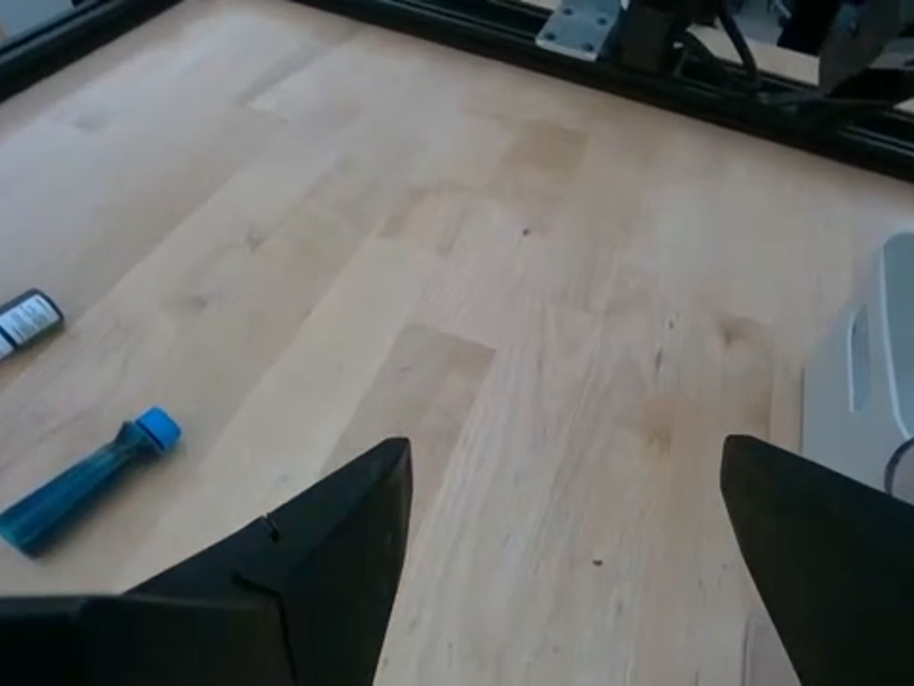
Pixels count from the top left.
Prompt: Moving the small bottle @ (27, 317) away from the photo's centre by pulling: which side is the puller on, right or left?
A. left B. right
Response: A

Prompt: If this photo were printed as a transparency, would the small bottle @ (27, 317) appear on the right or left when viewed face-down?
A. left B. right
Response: B

